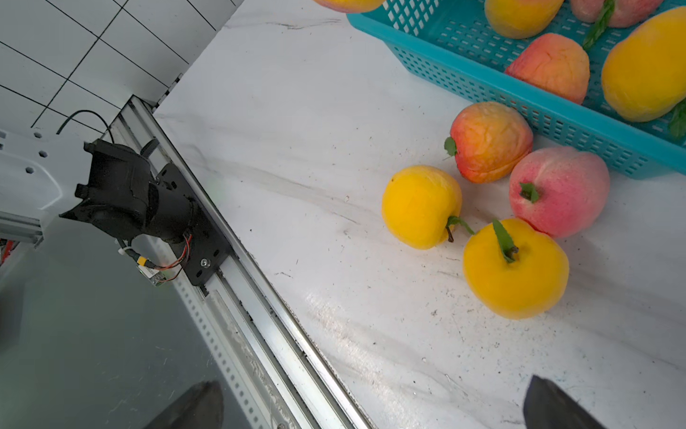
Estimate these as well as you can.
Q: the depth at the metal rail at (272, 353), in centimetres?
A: 37.6 centimetres or so.
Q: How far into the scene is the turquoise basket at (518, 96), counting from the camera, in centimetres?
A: The turquoise basket at (518, 96) sits about 23.1 centimetres away.
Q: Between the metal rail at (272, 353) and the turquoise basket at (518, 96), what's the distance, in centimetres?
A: It comes to 34.8 centimetres.
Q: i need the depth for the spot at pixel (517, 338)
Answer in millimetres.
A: Maybe 274 millimetres.
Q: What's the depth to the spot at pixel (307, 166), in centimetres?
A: Roughly 42.9 centimetres from the viewpoint.
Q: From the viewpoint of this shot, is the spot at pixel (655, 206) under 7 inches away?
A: no
